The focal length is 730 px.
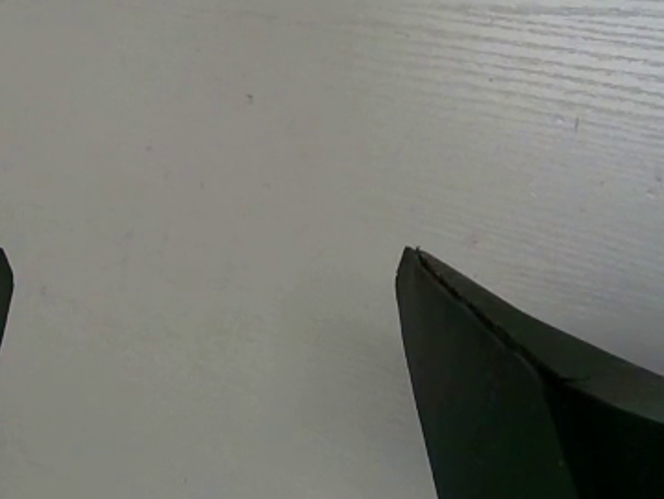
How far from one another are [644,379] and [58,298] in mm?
395

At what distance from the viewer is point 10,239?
0.446 meters

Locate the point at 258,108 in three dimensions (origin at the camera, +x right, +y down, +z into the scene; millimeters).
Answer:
(-37, -70, 355)

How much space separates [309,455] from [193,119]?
0.178m

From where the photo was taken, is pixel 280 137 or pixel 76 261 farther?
pixel 76 261

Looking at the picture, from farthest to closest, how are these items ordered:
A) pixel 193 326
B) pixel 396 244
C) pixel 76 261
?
pixel 76 261 > pixel 193 326 > pixel 396 244

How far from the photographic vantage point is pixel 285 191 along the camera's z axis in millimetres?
352

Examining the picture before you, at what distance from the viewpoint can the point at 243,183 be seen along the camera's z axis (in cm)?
36.2

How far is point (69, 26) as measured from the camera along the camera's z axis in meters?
0.409

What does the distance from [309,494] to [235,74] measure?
0.685 ft

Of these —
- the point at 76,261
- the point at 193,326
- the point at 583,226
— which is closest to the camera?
the point at 583,226

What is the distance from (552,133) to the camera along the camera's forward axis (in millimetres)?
296

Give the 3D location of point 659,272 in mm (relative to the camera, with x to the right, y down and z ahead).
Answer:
(119, 8, 284)

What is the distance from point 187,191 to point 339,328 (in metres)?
0.109

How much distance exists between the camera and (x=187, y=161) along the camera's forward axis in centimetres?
37.7

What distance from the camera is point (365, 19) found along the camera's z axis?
32.6 cm

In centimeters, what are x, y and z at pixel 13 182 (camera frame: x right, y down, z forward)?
(-20.3, -4.2, 44.0)

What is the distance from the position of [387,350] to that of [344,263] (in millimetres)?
43

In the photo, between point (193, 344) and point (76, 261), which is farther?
point (76, 261)

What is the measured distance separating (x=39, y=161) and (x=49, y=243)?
0.051 meters

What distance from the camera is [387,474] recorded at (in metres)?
0.340

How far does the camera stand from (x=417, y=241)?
32.5 centimetres

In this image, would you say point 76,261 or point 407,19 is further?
point 76,261
